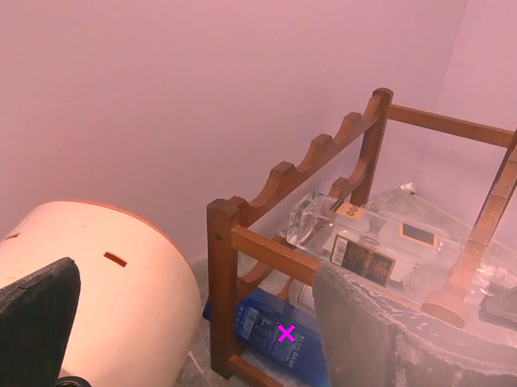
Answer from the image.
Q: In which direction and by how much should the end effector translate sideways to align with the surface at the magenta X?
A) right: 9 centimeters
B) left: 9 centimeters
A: A) right: 9 centimeters
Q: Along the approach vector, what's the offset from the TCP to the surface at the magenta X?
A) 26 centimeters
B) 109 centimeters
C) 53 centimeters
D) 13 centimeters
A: D) 13 centimeters
